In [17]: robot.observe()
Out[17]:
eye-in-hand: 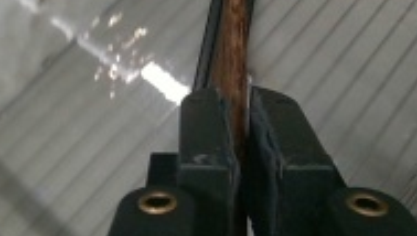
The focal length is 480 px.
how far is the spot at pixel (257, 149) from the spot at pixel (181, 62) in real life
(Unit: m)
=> Straight-line distance, the spot at pixel (181, 62) to the spot at pixel (257, 149): 0.124 m.
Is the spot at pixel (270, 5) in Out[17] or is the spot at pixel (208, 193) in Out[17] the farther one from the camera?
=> When the spot at pixel (270, 5) in Out[17] and the spot at pixel (208, 193) in Out[17] are compared by camera distance, the farther is the spot at pixel (270, 5) in Out[17].
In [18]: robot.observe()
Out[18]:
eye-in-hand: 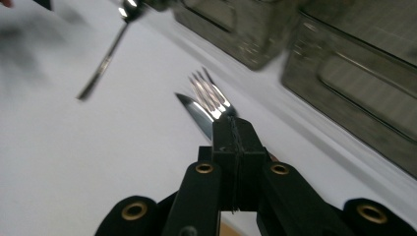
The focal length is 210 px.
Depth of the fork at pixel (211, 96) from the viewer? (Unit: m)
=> From the lens, the fork at pixel (211, 96) is about 0.213 m away.
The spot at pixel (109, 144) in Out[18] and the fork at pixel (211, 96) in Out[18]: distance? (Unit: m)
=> The vector from the spot at pixel (109, 144) in Out[18] to the fork at pixel (211, 96) in Out[18] has a length of 0.106 m.
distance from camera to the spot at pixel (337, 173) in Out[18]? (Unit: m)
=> Along the camera's viewing axis, the spot at pixel (337, 173) in Out[18] is 0.167 m out.
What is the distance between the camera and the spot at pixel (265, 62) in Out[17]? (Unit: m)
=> The spot at pixel (265, 62) in Out[17] sits 0.209 m from the camera.
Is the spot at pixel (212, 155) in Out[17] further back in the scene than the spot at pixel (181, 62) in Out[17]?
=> no
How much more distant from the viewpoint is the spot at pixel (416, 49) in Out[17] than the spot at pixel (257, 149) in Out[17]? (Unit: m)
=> The extra depth of the spot at pixel (416, 49) in Out[17] over the spot at pixel (257, 149) in Out[17] is 0.118 m.
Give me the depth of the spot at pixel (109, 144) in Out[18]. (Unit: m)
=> The camera is separated from the spot at pixel (109, 144) in Out[18] by 0.197 m.
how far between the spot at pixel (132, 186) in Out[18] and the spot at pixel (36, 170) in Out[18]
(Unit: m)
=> The Euclidean distance from the spot at pixel (132, 186) in Out[18] to the spot at pixel (36, 170) in Out[18] measures 0.093 m.
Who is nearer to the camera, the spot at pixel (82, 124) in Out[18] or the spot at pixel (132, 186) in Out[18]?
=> Between the spot at pixel (132, 186) in Out[18] and the spot at pixel (82, 124) in Out[18], the nearer to the camera turns out to be the spot at pixel (132, 186) in Out[18].
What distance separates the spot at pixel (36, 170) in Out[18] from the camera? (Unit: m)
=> The distance from the camera to the spot at pixel (36, 170) in Out[18] is 0.190 m.
